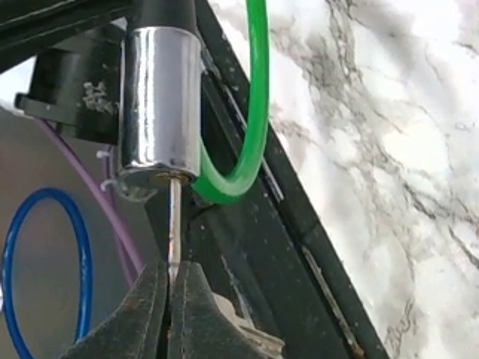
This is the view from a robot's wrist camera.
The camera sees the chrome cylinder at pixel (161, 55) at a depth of 15.0 centimeters.
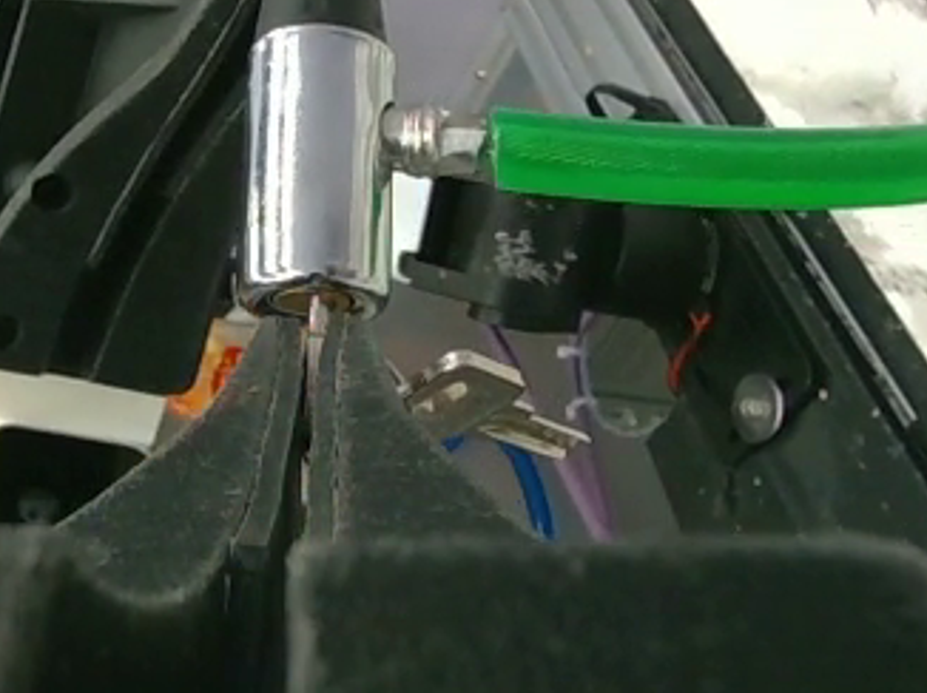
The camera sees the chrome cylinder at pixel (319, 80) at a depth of 15.6 centimeters.
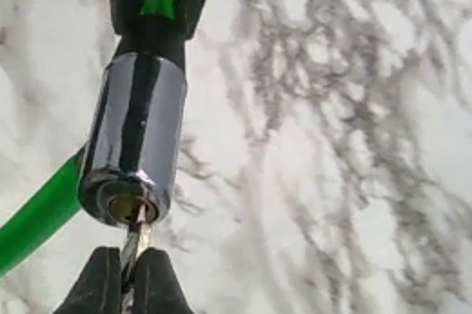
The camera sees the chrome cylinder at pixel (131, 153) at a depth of 15.6 centimeters.
